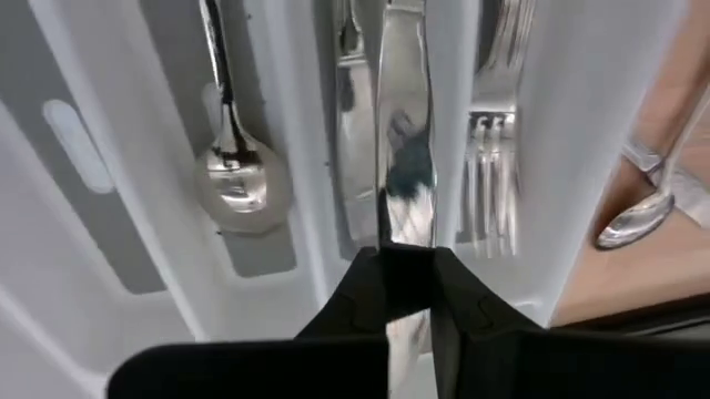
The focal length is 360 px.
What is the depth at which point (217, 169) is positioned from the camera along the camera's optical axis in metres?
0.148

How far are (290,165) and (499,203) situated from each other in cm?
10.7

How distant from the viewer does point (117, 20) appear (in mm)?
115

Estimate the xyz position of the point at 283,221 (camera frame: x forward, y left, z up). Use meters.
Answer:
(0.180, 0.037, -0.009)

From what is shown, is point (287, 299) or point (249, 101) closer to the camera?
point (249, 101)

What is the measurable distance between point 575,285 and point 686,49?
0.565ft

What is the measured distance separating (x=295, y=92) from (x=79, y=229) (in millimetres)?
118

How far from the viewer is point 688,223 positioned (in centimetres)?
25.4

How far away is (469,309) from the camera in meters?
0.068

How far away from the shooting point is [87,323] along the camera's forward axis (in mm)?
166

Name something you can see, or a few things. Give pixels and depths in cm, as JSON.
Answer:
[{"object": "silver spoon", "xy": [230, 166], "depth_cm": 14.9}, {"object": "shiny silver table knife", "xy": [402, 166], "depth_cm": 10.3}]

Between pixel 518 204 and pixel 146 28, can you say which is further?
pixel 518 204

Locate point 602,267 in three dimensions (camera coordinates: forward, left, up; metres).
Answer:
(0.268, -0.185, -0.049)

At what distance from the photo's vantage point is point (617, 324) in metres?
0.321

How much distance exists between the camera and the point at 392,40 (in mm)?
104

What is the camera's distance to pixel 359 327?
6.1cm

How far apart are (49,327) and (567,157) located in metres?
0.248

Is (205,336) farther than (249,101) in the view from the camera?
Yes
